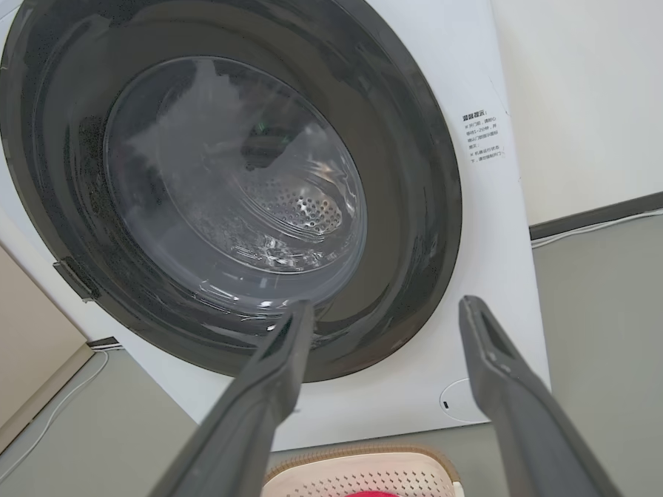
**Question:** Can you tell if pixel (626, 237) is closer to the camera than pixel (106, 294)? (yes/no)
**Answer:** no

**Question:** Can you tell if pixel (617, 31) is closer to the camera than pixel (115, 188)? (yes/no)
**Answer:** no

**Question:** Can you tell if pixel (368, 46) is closer to the camera than pixel (428, 404)? (yes/no)
**Answer:** yes

